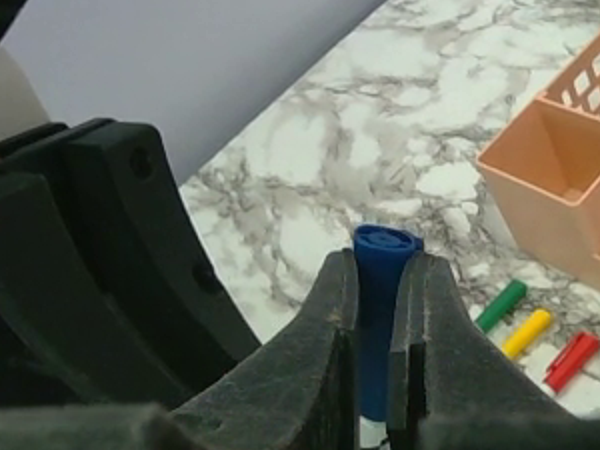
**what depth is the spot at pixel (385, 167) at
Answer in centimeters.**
66.0

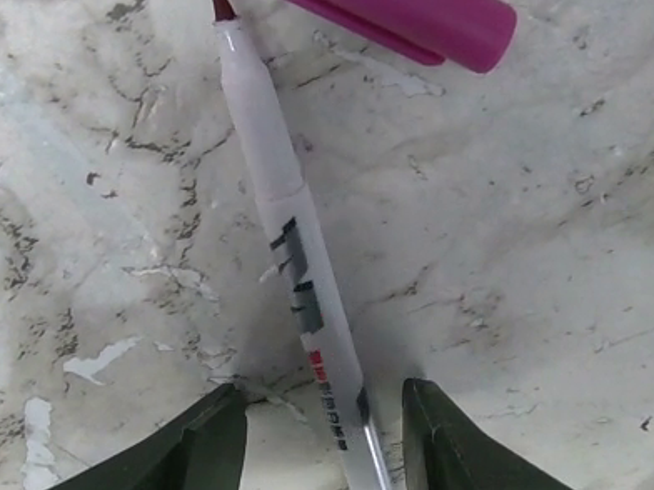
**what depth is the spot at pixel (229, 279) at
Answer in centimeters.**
13.3

